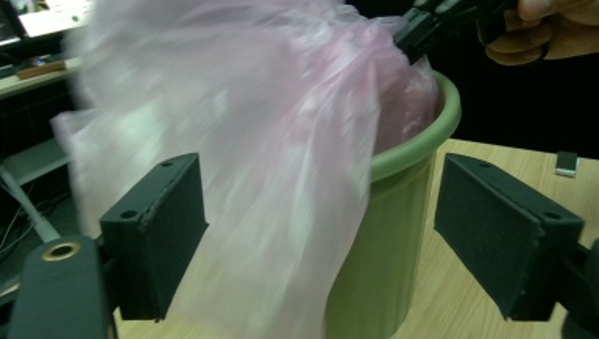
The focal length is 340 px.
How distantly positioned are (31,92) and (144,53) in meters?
1.969

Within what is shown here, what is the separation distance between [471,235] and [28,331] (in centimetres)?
9.6

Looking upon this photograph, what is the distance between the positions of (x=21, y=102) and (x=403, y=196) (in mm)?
2084

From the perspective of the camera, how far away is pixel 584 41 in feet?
0.822

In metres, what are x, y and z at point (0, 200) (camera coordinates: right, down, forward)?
(-1.480, 0.155, 1.635)

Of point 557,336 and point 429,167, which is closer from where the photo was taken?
point 429,167

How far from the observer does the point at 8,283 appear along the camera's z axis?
139.5 centimetres

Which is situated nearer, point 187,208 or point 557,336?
point 187,208

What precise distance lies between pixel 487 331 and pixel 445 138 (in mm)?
195

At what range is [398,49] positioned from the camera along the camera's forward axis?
226 mm

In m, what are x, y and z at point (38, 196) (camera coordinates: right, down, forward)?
(-1.436, 0.146, 1.817)

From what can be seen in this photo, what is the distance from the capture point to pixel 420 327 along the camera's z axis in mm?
297

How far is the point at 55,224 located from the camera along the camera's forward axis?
1.706 metres

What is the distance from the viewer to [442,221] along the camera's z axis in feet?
0.353

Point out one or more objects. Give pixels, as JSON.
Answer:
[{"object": "hanging bag", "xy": [275, 186]}]

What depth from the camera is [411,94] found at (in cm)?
22.8

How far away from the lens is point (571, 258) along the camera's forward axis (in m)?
0.071

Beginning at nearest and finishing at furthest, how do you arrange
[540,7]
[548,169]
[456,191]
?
1. [456,191]
2. [540,7]
3. [548,169]
